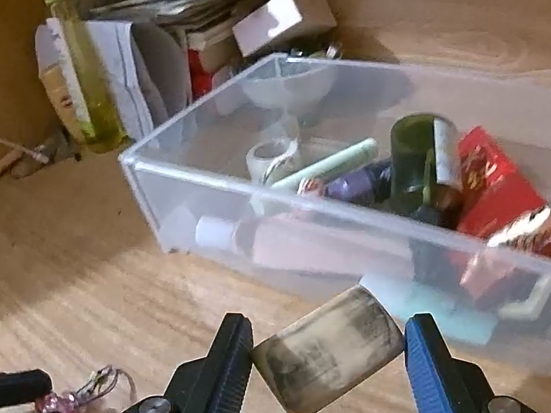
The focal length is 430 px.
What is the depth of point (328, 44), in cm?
39.2
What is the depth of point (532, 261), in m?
0.139
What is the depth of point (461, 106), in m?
0.278
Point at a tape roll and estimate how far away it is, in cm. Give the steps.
Location: (276, 158)
Endpoints: (247, 167), (300, 154)
Apparent span = √((300 − 247)² + (167 − 154)²) = 55 px
Real span ≈ 3.8 cm
Distance = focal length × real span ÷ apparent span = 430 × 3.8 ÷ 55 = 29.7 cm
